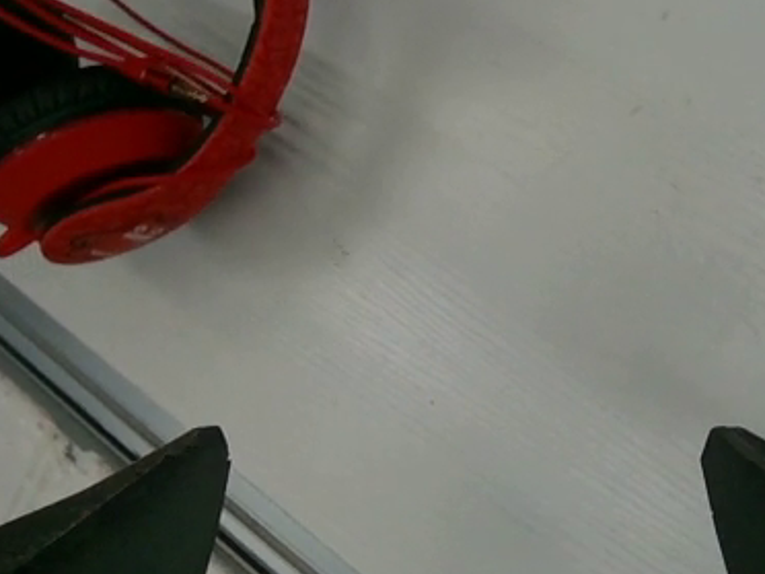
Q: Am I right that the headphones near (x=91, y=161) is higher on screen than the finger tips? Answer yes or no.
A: Yes
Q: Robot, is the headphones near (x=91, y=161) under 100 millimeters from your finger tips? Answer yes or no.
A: No
